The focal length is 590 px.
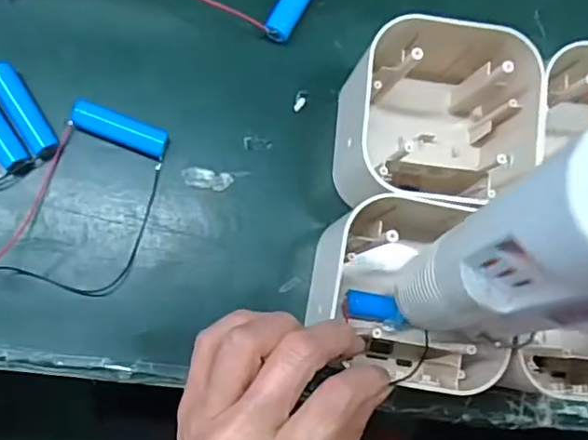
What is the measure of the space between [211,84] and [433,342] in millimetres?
183

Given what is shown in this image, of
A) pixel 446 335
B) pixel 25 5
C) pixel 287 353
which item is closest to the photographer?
pixel 287 353

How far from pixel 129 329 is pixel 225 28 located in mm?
174

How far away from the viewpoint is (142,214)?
1.045 feet

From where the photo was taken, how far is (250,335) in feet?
0.763

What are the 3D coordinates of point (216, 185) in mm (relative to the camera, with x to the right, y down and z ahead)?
(-44, -19, 330)

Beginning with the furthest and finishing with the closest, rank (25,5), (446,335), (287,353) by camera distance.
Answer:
(25,5)
(446,335)
(287,353)

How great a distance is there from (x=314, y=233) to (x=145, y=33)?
5.71 inches

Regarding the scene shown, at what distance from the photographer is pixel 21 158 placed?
0.301 m

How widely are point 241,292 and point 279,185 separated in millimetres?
64

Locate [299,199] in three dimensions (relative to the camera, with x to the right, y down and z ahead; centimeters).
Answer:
(0.2, -1.1, 34.0)

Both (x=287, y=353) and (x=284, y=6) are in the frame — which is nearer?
(x=287, y=353)

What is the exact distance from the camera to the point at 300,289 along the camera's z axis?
335 millimetres

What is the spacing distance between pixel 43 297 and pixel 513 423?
0.273m

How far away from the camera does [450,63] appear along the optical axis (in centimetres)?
35.3

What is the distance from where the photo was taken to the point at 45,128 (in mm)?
308

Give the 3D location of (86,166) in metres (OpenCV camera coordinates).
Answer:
(-0.114, -0.029, 0.319)

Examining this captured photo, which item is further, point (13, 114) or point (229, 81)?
point (229, 81)

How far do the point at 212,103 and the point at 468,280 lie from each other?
184 mm

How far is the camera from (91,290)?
30.7 cm

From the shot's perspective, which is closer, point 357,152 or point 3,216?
point 3,216

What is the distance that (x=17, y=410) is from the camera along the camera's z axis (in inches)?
40.69

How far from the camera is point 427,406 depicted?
334 mm
